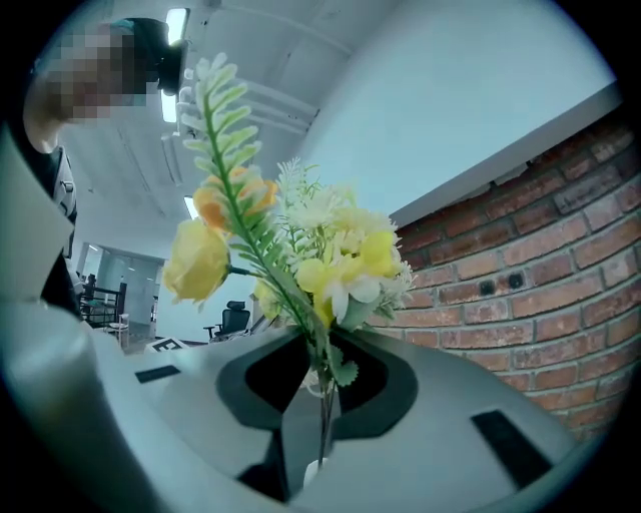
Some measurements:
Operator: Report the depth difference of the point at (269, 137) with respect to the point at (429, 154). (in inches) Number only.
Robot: 45.3
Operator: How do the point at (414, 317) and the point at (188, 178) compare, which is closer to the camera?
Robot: point at (414, 317)
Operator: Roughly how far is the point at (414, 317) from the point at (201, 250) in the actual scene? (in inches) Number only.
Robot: 20.3
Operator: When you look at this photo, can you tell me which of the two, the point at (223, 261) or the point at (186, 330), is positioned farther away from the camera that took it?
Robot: point at (186, 330)
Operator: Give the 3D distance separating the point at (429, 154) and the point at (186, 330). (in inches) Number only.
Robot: 182.5
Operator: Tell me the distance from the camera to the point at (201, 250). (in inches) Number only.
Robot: 3.0
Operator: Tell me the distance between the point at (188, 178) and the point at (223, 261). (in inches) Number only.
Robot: 113.6
